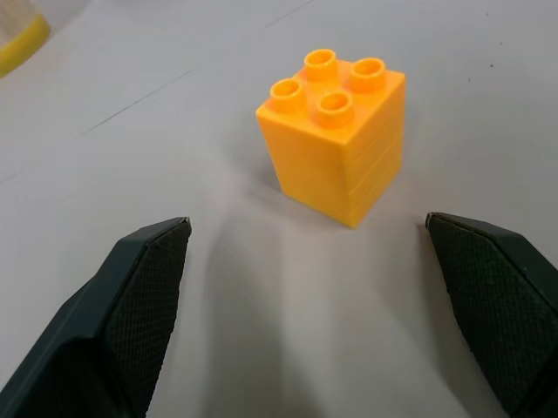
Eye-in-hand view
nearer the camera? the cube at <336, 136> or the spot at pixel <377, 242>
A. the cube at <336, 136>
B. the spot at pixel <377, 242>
A. the cube at <336, 136>
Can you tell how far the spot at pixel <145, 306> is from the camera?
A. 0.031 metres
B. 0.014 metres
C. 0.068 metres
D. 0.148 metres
C. 0.068 metres
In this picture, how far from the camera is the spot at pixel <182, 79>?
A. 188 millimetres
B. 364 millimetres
A. 188 millimetres
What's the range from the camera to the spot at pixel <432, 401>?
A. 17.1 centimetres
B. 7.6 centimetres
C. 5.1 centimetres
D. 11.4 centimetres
B. 7.6 centimetres
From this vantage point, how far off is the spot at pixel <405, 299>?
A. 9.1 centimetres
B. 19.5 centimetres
A. 9.1 centimetres
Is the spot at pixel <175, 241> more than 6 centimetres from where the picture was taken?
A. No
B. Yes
B. Yes
